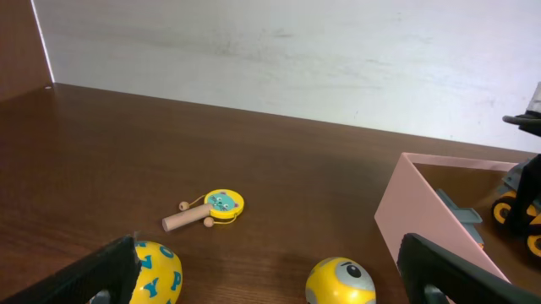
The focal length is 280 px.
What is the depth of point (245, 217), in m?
0.341
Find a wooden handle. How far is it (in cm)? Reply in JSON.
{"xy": [181, 219], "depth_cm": 30.5}
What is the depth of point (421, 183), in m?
0.280
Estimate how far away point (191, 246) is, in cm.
29.4
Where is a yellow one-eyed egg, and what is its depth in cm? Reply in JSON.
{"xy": [339, 283], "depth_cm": 21.6}
